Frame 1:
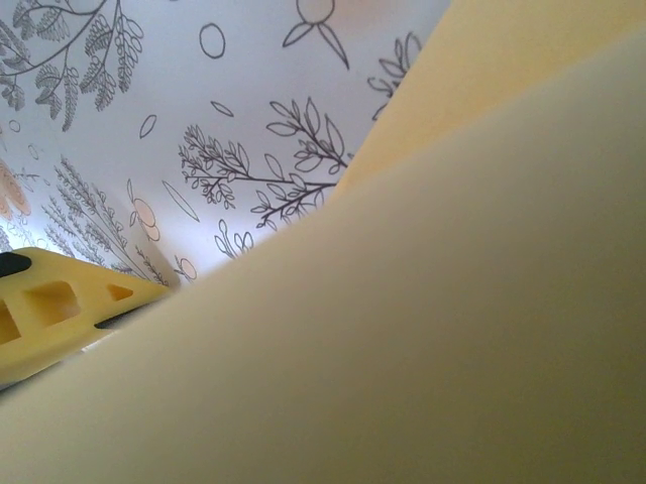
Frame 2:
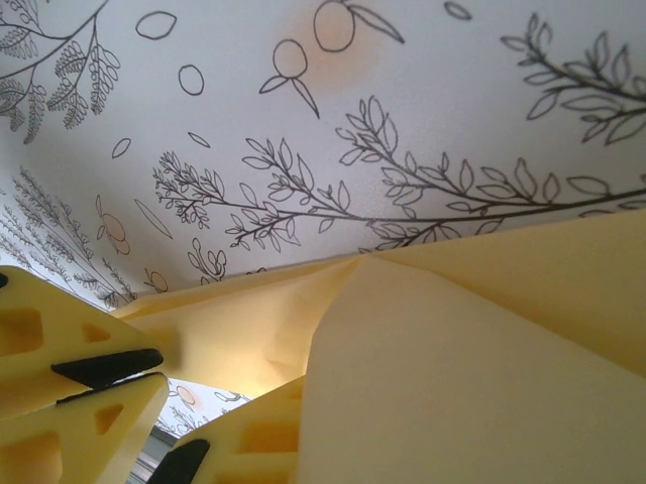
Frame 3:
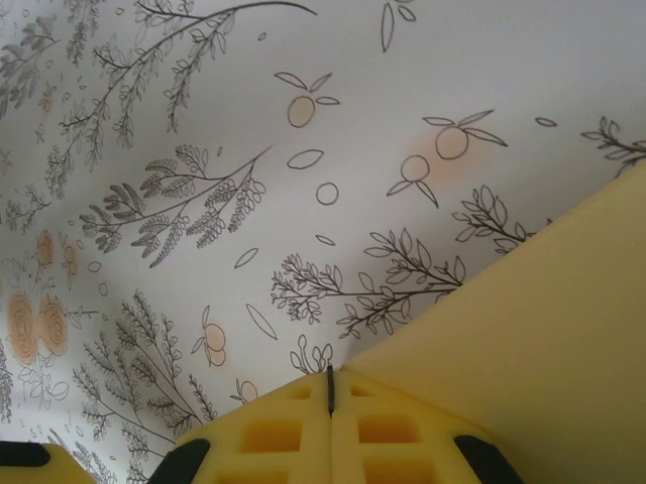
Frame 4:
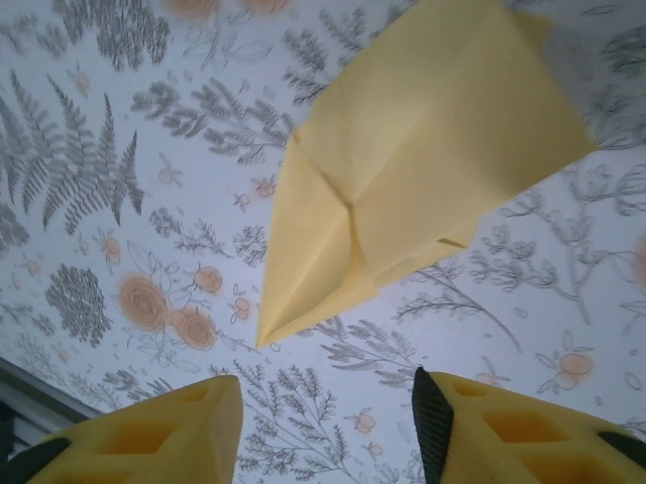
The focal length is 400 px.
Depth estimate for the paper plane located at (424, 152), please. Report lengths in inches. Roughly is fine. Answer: 6
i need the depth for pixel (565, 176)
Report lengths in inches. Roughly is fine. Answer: 7
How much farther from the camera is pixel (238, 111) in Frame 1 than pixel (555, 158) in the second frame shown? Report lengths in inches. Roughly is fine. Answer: 1
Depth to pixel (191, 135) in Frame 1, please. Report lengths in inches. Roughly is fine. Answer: 3
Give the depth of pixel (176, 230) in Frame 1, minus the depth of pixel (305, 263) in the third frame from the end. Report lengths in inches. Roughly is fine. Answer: 1
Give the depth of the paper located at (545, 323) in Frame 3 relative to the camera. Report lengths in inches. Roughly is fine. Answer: 3
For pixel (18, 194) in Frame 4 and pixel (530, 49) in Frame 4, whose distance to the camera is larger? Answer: pixel (18, 194) in Frame 4
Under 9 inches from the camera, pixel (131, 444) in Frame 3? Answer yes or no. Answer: yes
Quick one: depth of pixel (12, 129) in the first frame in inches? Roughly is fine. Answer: 6
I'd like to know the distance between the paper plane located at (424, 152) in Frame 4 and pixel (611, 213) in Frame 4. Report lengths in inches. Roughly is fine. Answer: 3
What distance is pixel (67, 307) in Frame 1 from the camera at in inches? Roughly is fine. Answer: 4
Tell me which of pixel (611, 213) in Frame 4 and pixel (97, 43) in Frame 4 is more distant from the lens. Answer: pixel (97, 43) in Frame 4
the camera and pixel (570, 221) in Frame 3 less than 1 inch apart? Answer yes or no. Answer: no
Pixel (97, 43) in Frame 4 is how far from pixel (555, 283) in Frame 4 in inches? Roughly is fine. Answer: 11
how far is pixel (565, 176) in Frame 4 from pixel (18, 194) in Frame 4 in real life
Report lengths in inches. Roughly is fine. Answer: 13
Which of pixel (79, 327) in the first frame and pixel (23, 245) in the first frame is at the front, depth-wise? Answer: pixel (79, 327) in the first frame
